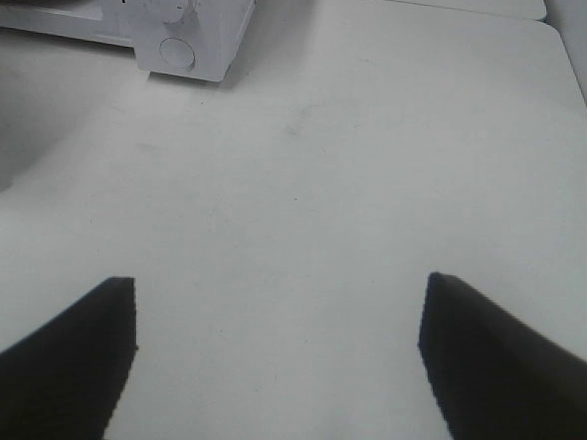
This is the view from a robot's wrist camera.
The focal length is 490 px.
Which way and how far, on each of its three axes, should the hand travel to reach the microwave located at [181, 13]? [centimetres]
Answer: Should be 8.1 cm to the left, 5.4 cm up and 37.8 cm forward.
